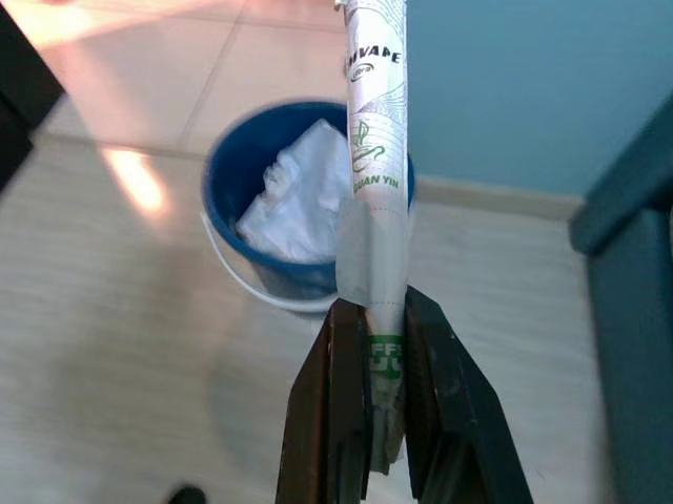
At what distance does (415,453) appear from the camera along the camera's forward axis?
76 millimetres

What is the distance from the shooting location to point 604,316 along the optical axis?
744 mm

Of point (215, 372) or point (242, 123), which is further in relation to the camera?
point (215, 372)

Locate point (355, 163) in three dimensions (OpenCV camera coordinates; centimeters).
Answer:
(0.4, -2.0, 10.0)

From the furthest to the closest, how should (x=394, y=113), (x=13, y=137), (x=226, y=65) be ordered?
(x=226, y=65), (x=13, y=137), (x=394, y=113)

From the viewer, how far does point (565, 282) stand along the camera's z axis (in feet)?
2.650

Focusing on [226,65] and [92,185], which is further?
[226,65]

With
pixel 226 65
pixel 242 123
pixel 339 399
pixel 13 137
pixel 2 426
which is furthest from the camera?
pixel 226 65

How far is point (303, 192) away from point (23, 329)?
0.605 m

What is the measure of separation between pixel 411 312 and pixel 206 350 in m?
0.766

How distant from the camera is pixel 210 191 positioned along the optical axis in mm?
578

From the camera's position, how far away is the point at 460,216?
87.3 centimetres

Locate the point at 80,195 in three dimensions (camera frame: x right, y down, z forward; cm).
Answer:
(-55.6, -11.4, 91.2)

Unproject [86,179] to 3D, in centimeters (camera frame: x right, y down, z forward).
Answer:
(-55.5, -15.3, 93.2)

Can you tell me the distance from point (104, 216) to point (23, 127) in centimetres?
30.8

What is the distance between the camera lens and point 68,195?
912 mm

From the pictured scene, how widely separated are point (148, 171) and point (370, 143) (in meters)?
0.955

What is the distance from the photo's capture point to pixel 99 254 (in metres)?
0.852

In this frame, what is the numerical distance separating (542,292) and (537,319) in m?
0.056

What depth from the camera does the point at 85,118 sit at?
3.342ft

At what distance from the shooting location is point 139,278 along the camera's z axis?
83.2 centimetres

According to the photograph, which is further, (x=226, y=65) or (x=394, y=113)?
(x=226, y=65)
